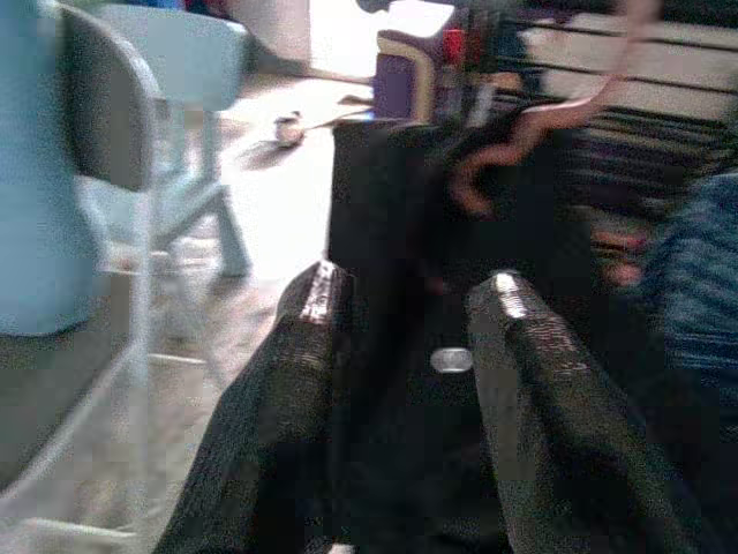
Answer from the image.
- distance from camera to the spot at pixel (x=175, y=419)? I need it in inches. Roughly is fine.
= 37
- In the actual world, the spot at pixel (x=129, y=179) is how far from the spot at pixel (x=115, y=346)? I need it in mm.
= 203
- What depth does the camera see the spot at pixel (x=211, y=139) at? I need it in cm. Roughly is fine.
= 108
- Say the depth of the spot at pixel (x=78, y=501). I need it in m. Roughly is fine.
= 0.81
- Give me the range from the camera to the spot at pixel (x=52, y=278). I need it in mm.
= 523
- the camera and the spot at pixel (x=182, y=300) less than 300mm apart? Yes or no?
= No.
